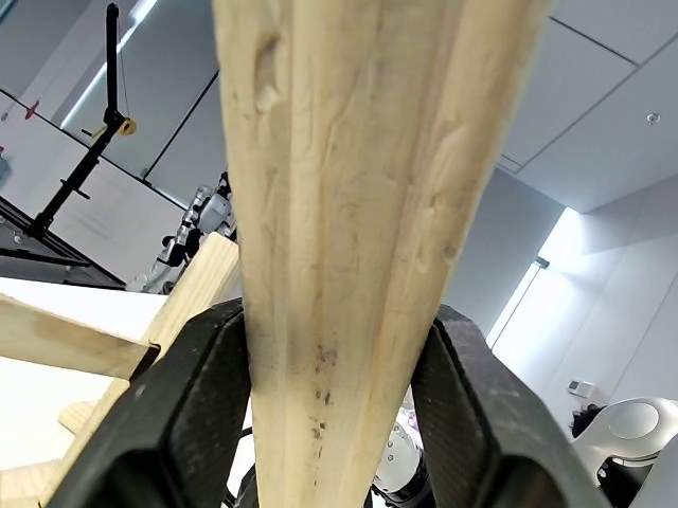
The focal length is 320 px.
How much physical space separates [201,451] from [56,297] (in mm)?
617

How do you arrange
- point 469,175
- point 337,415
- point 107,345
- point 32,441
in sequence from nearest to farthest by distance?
1. point 469,175
2. point 337,415
3. point 107,345
4. point 32,441

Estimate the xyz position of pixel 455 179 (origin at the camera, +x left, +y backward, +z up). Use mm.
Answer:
(-20, -54, 17)

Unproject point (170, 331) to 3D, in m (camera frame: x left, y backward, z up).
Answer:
(0.129, -0.247, -0.041)

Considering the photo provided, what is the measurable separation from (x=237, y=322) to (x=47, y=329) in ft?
0.505

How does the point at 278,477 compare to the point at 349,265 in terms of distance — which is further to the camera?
the point at 278,477

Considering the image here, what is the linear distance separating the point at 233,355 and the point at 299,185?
41 millimetres

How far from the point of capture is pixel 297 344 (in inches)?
2.78

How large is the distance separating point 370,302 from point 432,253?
15mm

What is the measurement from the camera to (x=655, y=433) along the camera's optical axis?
0.789 ft

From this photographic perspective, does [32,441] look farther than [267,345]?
Yes

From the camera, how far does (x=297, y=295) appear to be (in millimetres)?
65

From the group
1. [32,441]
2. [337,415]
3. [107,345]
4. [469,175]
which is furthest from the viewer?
[32,441]

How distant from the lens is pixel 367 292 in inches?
2.50

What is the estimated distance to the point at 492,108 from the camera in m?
0.050

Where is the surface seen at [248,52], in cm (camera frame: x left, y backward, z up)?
(1.4, -4.9, 3.4)

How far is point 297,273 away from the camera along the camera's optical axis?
2.45 inches

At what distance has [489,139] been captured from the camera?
2.05 inches

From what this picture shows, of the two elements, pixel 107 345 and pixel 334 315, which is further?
pixel 107 345

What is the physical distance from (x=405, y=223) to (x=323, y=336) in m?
0.029

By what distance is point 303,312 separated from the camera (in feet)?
0.218

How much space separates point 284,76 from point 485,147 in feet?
0.110

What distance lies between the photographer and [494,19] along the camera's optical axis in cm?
4.4
